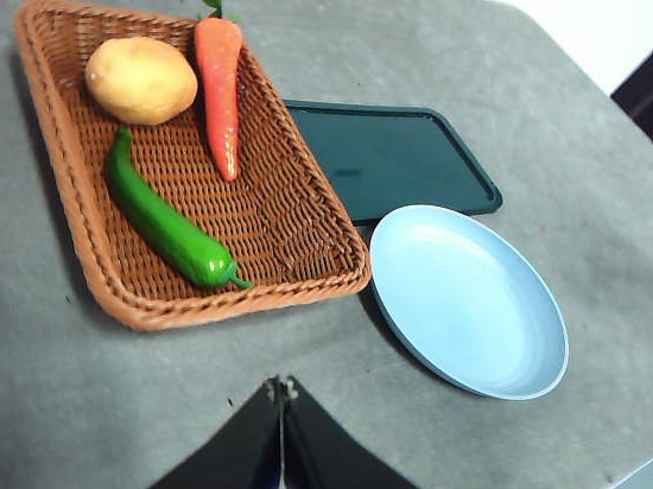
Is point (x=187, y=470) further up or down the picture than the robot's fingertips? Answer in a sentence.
In the picture, point (x=187, y=470) appears further down.
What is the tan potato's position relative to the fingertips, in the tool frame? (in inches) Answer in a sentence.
4.1 inches left, 2.9 inches up and 12.7 inches forward to get there.
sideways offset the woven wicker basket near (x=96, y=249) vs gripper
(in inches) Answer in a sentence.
It's 4.1 inches left.
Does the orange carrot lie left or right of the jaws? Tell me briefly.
Should be left.
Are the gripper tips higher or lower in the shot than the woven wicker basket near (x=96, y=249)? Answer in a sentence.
In the shot, the gripper tips appear lower than the woven wicker basket near (x=96, y=249).
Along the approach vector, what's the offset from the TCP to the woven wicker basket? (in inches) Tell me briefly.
About 7.3 inches, forward only.
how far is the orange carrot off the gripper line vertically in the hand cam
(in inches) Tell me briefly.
Should be 2.7 inches up.
